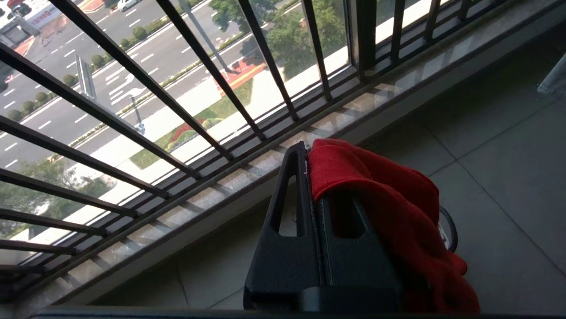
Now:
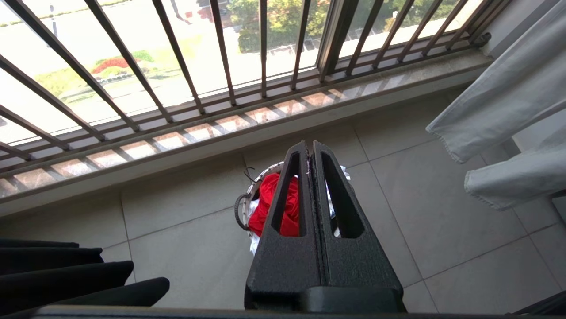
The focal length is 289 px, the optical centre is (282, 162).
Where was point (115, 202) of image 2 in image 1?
[173, 276]
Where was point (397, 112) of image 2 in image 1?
[477, 86]
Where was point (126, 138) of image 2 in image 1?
[159, 208]
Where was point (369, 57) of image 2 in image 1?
[417, 30]
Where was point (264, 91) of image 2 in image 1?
[295, 113]
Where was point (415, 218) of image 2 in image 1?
[556, 223]
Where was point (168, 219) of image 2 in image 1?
[228, 285]
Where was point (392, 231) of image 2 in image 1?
[524, 250]
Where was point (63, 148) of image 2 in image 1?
[101, 235]
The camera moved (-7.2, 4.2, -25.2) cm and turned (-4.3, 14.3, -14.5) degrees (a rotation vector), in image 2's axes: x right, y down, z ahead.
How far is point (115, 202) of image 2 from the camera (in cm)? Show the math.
Match in image 1: (173, 276)
Lens distortion: small
Corrected for the turn = (173, 276) rotated by (4.3, -14.3, 14.5) degrees = (57, 223)
Shift in x = 57 − 115 = -58 px
Pixels from centre = 57 − 282 = -225 px
Depth = (focal length × move right − pixels from centre × move ahead) ÷ shift = (289 × (-7.2) − (-225) × (-25.2)) ÷ (-58) = (-2080.8 − 5670) ÷ (-58) = -7750.8 ÷ (-58) = 133.6 cm
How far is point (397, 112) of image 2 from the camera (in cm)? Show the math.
Match in image 1: (477, 86)
Lens distortion: small
Corrected for the turn = (477, 86) rotated by (4.3, -14.3, 14.5) degrees = (401, 111)
Shift in x = 401 − 397 = 4 px, too small to triangulate
Depth ≈ 159.0 cm
